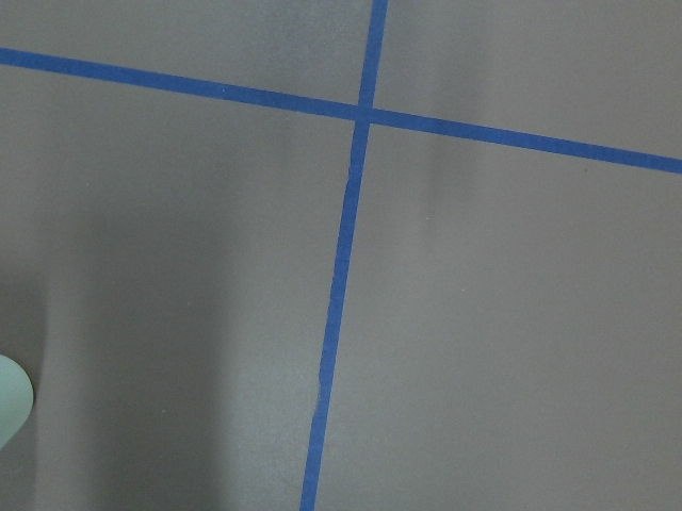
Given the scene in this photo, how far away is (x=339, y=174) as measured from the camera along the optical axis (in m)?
0.331

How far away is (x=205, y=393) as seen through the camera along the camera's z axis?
33.0 cm

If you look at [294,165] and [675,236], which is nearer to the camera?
[294,165]

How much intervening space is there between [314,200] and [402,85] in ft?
0.320

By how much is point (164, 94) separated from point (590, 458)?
39.4 centimetres

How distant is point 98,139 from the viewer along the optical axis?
31.4 centimetres

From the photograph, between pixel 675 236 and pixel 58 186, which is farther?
pixel 675 236

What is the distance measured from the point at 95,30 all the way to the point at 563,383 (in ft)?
1.303

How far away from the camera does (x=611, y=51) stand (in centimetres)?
34.4

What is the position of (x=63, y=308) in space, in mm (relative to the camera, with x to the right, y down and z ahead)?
(-180, 35, 318)

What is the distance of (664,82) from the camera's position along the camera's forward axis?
1.145 feet

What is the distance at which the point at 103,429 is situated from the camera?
0.325 metres

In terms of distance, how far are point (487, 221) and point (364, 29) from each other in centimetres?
15.5

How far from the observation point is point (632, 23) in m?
0.344

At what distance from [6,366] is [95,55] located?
0.664 ft

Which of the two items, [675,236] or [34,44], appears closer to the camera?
[34,44]

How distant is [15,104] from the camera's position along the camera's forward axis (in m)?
0.308

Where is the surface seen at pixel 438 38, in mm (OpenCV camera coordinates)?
(66, -145, 332)

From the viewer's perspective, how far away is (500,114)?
13.35 inches

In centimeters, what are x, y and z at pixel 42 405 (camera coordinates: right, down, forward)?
(-19.5, 9.9, 32.0)

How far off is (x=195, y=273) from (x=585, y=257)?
27.2cm
